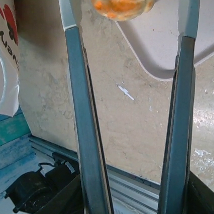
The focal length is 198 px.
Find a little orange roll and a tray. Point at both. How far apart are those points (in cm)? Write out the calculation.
Little orange roll: pixel (123, 3), depth ~ 16.9 cm
Tray: pixel (160, 43), depth ~ 20.8 cm
Difference in the image plane ~ 4.4 cm
Depth difference = 20.8 - 16.9 = 3.9 cm
Straight-line distance = sqrt(difference in the image plane**2 + depth difference**2) = sqrt(4.4**2 + 3.9**2) = 5.9 cm
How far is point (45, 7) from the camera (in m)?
0.332
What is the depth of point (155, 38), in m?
0.210
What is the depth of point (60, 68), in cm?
37.9
